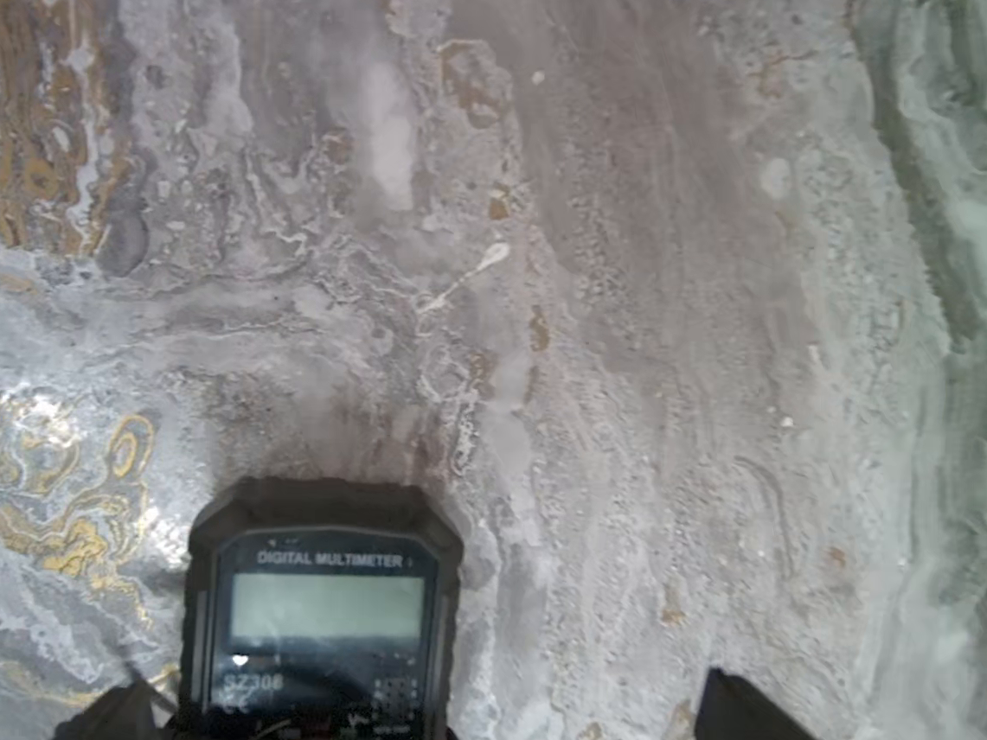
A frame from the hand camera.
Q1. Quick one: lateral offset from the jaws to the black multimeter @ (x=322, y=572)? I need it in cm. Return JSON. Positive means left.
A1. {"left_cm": 2.4}

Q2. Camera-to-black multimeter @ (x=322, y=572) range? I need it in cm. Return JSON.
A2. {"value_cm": 13.6}

